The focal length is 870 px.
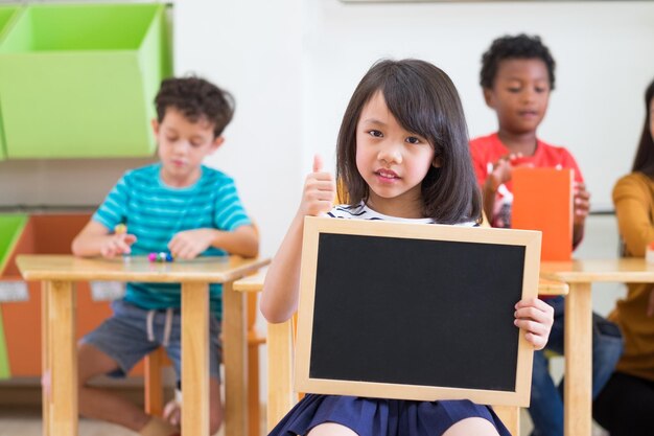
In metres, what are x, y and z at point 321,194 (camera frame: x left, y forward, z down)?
(0.01, 1.31, -0.03)

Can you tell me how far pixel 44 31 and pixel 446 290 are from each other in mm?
2281

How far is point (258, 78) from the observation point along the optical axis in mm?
2965

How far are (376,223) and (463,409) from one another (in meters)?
0.29

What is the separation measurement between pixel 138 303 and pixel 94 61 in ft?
2.72

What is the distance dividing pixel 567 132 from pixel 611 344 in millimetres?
1364

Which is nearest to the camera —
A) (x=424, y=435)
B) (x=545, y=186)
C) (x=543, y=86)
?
(x=424, y=435)

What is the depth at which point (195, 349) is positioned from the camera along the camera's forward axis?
6.28 ft

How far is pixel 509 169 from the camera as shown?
2180 mm

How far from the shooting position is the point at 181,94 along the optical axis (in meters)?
2.45

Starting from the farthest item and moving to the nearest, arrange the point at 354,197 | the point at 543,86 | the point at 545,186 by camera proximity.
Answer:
the point at 543,86 > the point at 545,186 > the point at 354,197

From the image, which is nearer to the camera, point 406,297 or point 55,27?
point 406,297

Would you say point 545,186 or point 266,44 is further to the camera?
point 266,44

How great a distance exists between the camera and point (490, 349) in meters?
1.27

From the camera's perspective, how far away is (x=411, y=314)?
1.27m

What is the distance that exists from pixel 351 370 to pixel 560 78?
2.42 meters

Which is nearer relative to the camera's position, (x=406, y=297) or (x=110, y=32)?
(x=406, y=297)

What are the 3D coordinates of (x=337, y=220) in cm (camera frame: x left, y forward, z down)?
(-2, 126, 0)

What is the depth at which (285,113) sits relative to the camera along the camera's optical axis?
117 inches

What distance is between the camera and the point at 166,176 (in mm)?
2504

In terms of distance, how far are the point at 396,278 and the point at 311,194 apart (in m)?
0.18

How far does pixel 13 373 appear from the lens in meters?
2.85

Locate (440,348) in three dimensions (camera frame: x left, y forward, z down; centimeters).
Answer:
(-16, 127, 19)
